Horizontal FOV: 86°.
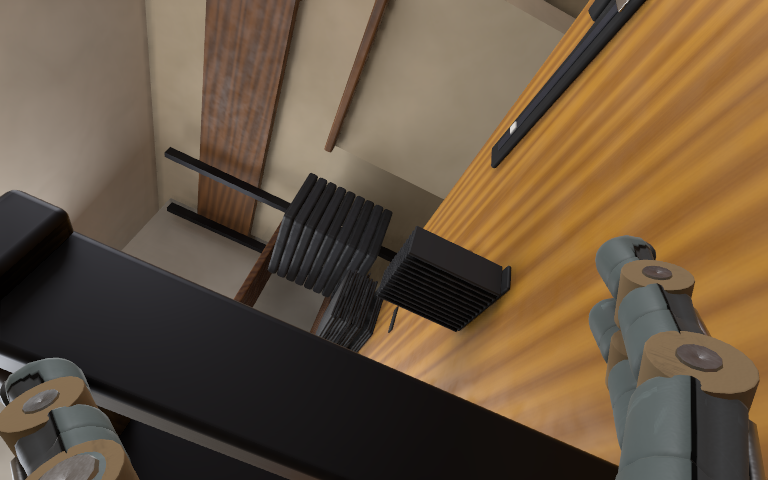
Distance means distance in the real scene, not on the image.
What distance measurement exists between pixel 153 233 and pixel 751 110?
3.210m

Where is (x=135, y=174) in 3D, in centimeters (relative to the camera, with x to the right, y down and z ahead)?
(-162.0, -42.7, 267.4)

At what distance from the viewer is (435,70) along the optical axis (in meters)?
1.644

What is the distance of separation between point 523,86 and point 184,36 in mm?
1716

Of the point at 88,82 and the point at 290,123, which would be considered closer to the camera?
the point at 88,82

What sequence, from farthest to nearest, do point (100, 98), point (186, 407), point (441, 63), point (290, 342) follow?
point (100, 98)
point (441, 63)
point (290, 342)
point (186, 407)

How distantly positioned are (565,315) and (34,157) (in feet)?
7.441

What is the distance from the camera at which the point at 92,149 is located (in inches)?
84.87

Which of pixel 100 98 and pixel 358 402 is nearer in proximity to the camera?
pixel 358 402

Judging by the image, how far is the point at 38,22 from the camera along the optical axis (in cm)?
153.7

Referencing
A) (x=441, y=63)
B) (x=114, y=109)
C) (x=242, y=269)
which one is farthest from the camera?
(x=242, y=269)

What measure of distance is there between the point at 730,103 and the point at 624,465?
36.6 cm

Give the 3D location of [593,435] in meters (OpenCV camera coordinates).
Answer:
(0.149, 0.139, 0.292)

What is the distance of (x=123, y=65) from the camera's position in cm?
209.3

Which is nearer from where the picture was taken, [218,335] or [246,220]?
[218,335]

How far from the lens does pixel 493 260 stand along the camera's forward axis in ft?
1.981

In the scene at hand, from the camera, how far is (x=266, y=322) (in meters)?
0.134

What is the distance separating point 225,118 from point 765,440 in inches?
99.62

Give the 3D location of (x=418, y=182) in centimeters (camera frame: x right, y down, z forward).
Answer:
(17.4, -29.0, 206.7)

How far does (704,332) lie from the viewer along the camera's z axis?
79mm

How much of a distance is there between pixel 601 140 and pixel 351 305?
2.968 ft

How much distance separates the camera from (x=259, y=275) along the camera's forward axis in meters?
2.311

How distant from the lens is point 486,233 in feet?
2.239
